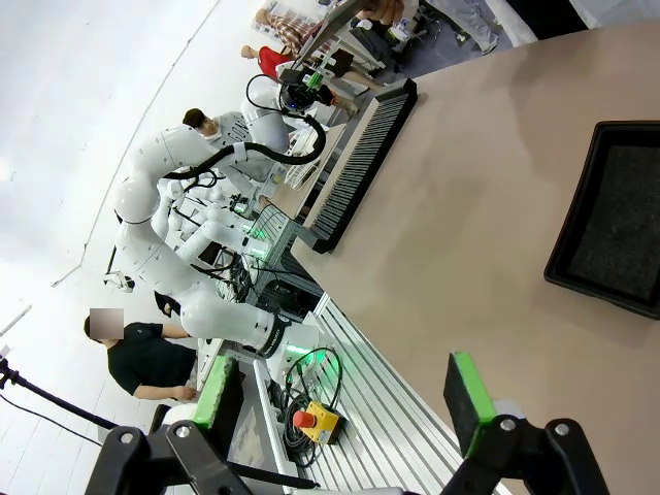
<question>From the camera, how far is the point at (394, 293) (centimeters)? Round it.</question>
<answer>59</answer>
<question>Hey, which is nearer the camera, the point at (183, 276) or the point at (12, 231)?</question>
<answer>point at (183, 276)</answer>
<question>Which one is closer to the lens, the point at (55, 469) or the point at (609, 340), in this image?</question>
<answer>point at (609, 340)</answer>
